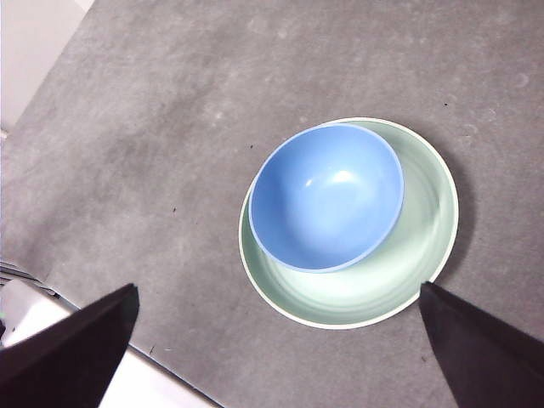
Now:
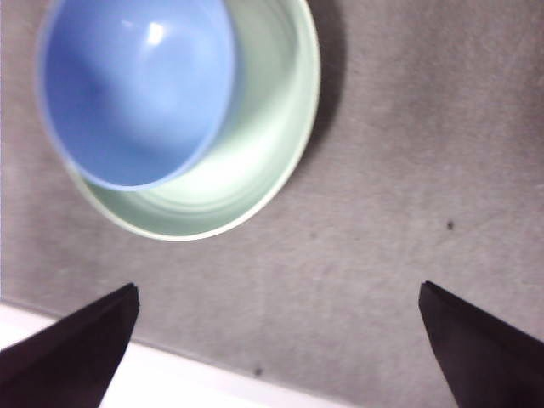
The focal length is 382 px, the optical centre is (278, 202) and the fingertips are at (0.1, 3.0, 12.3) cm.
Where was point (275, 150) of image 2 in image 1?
[405, 279]
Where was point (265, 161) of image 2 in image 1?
[395, 285]
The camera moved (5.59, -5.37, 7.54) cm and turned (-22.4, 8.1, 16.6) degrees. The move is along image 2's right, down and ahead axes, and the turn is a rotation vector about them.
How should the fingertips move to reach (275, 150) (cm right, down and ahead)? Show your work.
Match in image 1: (405, 279)
Lens distortion: small
Corrected for the turn = (405, 279) rotated by (22.4, -8.1, -16.6) degrees = (344, 98)
Disparity in x = 344 - 275 = 69 px
Pixels from centre = 344 - 278 = 66 px
Depth = (focal length * move right - pixels from centre * move ahead) / disparity = (382 * 5.59 - 66 * 7.54) / 69 = (2135.38 - 497.64) / 69 = 1637.74 / 69 = 23.7 cm
Right of the camera = (x - centre x) * depth / focal length = (275 - 278) * 23.7 / 382 = -0.2 cm
Down from the camera = (y - centre y) * depth / focal length = (150 - 202) * 23.7 / 382 = -3.2 cm
Offset = (right, down, depth) - fingertips = (-0.2, -3.2, 23.7) - (0.1, 3.0, 12.3) = (-0.3, -6.2, 11.4) cm
Would closing now pinch that exact spot? no
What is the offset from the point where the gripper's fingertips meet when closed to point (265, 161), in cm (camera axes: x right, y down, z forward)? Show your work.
Match in image 1: (395, 285)
Lens distortion: small
Corrected for the turn = (395, 285) rotated by (22.4, -8.1, -16.6) degrees = (335, 107)
Disparity in x = 335 - 265 = 70 px
Pixels from centre = 335 - 278 = 57 px
Depth = (focal length * move right - pixels from centre * move ahead) / disparity = (382 * 5.59 - 57 * 7.54) / 70 = (2135.38 - 429.78) / 70 = 1705.6 / 70 = 24.4 cm
Right of the camera = (x - centre x) * depth / focal length = (265 - 278) * 24.4 / 382 = -0.8 cm
Down from the camera = (y - centre y) * depth / focal length = (161 - 202) * 24.4 / 382 = -2.6 cm
Offset = (right, down, depth) - fingertips = (-0.8, -2.6, 24.4) - (0.1, 3.0, 12.3) = (-0.9, -5.6, 12.1) cm
Would closing now pinch that exact spot? no
